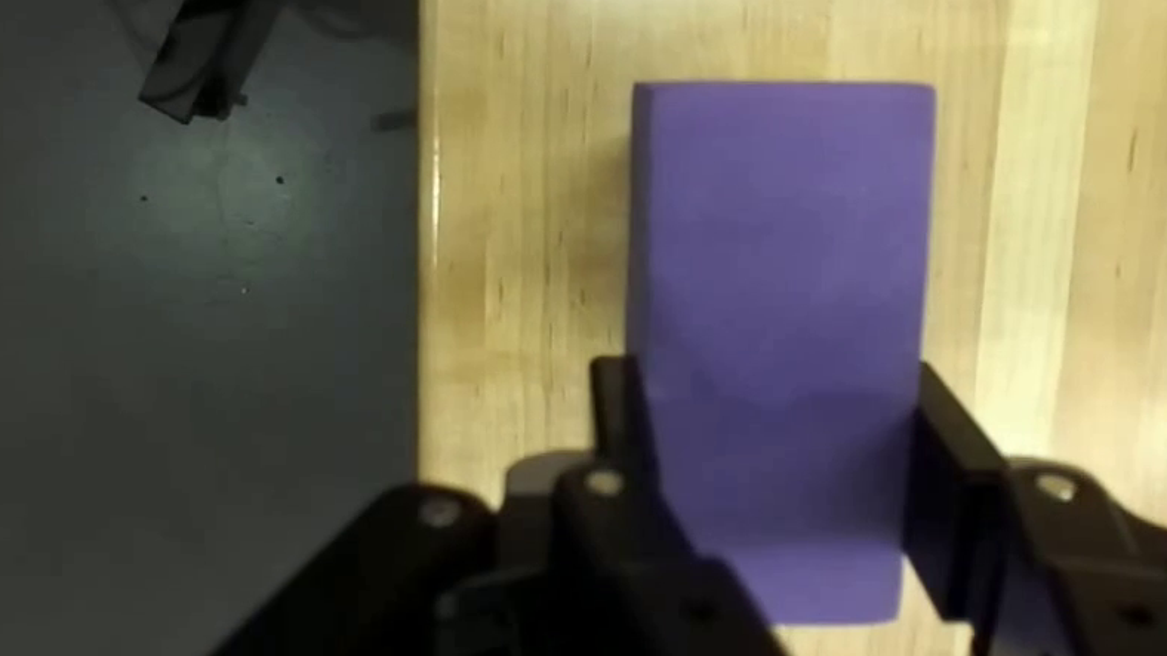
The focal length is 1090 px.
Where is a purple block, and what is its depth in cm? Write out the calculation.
Position in the image: (787, 256)
Endpoints: (627, 347), (919, 358)
Size in the image = sqrt((919 - 627)^2 + (358 - 347)^2) = 292 px
Real size ≈ 4.0 cm
Distance from the camera = focal length * real size / size in the image = 1090 * 4.0 / 292 = 14.9 cm
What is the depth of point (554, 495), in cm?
12.5
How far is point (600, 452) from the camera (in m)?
0.141
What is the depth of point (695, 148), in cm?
14.5
